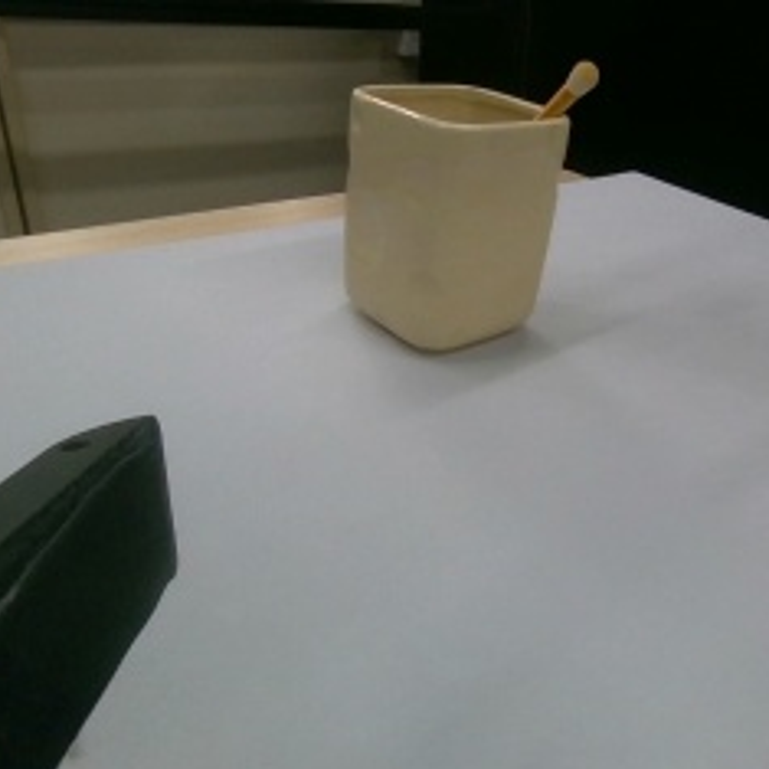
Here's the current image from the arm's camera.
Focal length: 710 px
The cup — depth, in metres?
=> It's 0.304 meters away.
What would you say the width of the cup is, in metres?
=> The cup: about 0.098 meters.
